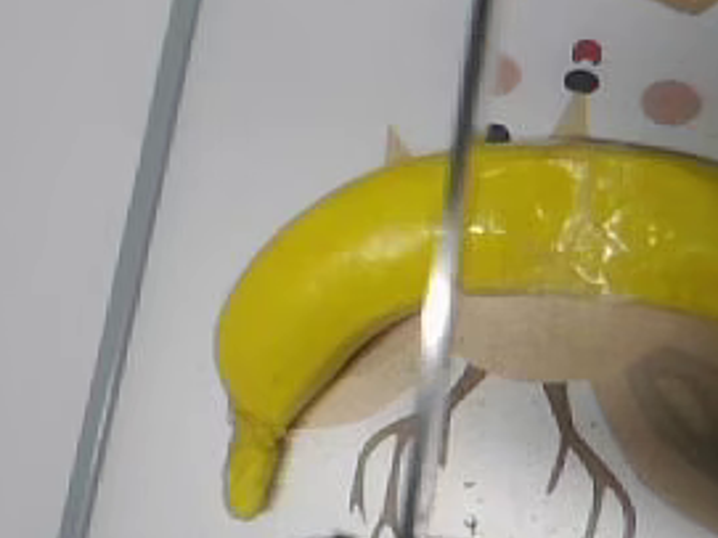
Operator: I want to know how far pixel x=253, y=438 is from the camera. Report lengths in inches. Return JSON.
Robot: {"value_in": 12.4}
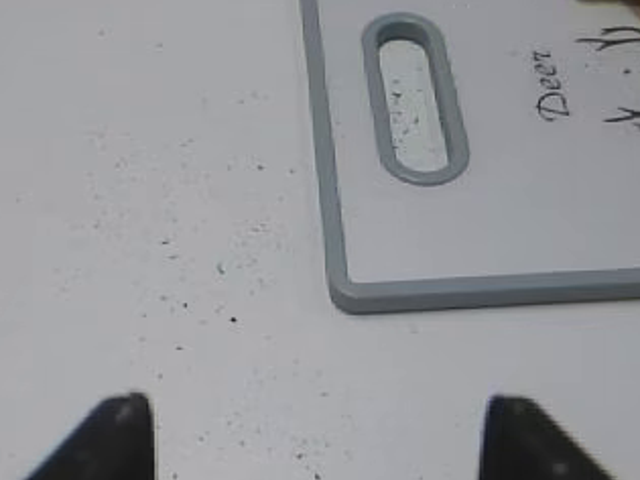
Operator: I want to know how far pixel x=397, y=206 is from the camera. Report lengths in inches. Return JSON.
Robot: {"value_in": 16.4}
